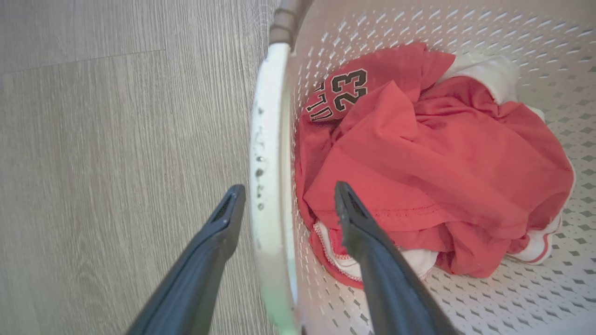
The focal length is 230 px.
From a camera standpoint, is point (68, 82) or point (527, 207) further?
point (68, 82)

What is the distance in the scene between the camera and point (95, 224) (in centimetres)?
23.3

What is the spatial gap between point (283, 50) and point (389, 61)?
5.01 inches

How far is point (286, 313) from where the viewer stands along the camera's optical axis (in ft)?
0.27

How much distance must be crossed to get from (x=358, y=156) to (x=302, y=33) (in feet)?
0.34

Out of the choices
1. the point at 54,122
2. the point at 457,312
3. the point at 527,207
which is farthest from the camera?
the point at 54,122

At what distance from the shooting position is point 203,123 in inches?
9.45

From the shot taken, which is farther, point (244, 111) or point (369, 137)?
point (244, 111)

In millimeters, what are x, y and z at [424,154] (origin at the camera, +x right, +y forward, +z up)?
(91, 161, 3)

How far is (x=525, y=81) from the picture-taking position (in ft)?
0.66

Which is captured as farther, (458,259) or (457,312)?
(458,259)

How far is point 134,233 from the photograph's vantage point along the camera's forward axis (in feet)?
0.77

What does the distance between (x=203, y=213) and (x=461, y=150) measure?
0.25 m

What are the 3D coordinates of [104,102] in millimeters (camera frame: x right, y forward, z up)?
(-204, 235, 60)

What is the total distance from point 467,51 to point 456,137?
0.07 m

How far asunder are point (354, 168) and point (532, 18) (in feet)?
0.55

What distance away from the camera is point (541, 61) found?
0.18 metres

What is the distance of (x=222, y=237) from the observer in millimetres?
76

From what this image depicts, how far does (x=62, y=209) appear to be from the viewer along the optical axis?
0.760 feet

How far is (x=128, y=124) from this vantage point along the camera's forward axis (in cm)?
23.5

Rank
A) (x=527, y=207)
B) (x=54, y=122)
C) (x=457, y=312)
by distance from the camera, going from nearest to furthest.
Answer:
1. (x=457, y=312)
2. (x=527, y=207)
3. (x=54, y=122)

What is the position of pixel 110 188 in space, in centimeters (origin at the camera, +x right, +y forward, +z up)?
(-19.7, 23.4, -3.1)

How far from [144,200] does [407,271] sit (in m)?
0.26
